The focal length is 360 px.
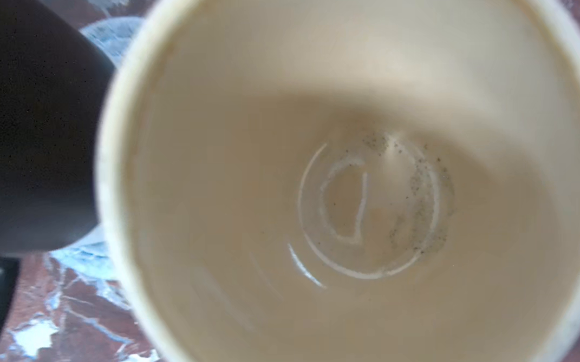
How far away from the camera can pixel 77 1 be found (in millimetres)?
200

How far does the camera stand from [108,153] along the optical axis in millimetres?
69

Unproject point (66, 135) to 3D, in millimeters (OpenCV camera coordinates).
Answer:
(-58, -11, 110)

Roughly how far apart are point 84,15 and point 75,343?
14.3 cm

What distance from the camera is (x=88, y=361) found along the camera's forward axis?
0.581 ft

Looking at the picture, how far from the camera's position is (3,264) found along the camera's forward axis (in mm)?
131

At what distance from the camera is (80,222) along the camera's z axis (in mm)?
128

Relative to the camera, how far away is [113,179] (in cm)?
6.8

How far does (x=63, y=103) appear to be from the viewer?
10.9cm

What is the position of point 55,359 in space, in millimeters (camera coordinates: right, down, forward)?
(-105, 77, 182)

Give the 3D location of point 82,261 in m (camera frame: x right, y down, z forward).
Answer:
(-0.088, 0.034, 0.175)

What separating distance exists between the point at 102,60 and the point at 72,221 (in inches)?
1.94

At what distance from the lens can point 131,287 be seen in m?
0.066

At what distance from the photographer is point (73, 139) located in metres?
0.112
